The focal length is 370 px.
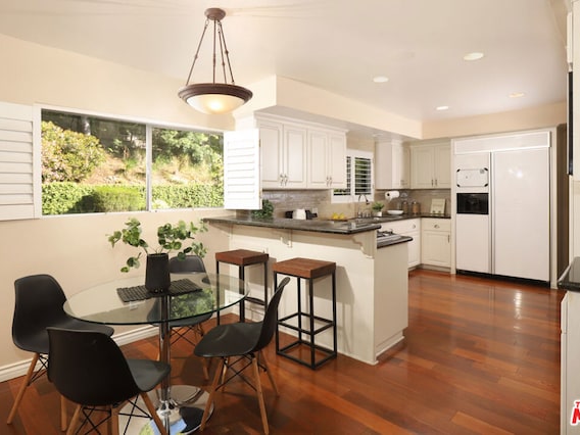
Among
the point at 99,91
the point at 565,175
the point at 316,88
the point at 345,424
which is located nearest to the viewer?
the point at 345,424

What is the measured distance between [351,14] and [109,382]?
2.58 metres

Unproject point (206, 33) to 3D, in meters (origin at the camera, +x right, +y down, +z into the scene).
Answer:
(-0.61, -1.36, 2.71)

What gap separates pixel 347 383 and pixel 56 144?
10.1 ft

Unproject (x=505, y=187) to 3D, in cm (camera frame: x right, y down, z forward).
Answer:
(315, -44, 533)

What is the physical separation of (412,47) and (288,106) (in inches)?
51.3

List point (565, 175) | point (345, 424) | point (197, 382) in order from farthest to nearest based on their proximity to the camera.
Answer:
point (565, 175) → point (197, 382) → point (345, 424)

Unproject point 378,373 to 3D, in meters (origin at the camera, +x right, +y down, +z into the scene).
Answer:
(0.67, 1.18, 2.77)

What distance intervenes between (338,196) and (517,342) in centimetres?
323

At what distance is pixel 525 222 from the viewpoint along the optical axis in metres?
5.19

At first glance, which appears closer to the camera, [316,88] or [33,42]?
[33,42]

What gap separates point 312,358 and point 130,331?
5.95 feet

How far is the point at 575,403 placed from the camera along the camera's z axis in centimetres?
165

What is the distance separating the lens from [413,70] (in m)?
3.62

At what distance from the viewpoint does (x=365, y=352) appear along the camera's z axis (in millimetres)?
2978

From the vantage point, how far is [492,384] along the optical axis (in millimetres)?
2559

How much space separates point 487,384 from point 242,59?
10.5 feet

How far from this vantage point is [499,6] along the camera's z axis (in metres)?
2.40

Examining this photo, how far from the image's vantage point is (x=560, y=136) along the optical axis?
5.18m

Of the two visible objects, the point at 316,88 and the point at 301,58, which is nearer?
the point at 301,58

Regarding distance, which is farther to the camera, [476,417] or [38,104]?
[38,104]

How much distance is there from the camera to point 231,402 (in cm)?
241

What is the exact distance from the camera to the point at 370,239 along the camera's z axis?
2899 mm
